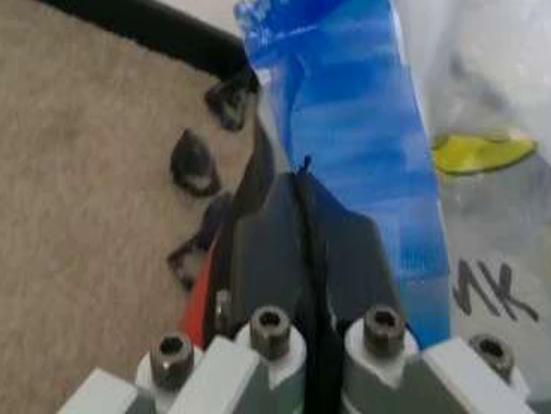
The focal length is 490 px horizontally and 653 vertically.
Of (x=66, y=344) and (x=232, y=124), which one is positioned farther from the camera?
(x=232, y=124)

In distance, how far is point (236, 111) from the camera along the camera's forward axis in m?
0.671

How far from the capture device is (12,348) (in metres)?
0.398

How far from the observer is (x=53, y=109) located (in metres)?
0.530

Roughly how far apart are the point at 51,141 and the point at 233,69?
274 millimetres

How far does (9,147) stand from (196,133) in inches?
8.90

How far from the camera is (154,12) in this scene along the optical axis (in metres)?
0.623

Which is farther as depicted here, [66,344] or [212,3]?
[212,3]

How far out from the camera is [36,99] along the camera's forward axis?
525 millimetres

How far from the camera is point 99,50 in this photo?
60.3 centimetres

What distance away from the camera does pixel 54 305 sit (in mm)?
432

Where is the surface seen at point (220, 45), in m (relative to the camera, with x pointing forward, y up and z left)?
(0.665, 0.166, 0.077)

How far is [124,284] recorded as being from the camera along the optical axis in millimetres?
478

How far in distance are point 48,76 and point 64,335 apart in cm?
24.5

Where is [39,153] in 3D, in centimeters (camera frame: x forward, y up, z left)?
(49.6, 4.2, 24.7)

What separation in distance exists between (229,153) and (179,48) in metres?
0.136

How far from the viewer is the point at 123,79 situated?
0.601m

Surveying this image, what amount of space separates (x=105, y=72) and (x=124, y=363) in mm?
288

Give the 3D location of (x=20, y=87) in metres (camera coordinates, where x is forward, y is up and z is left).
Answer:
(0.521, 0.099, 0.282)

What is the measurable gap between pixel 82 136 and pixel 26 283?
152mm
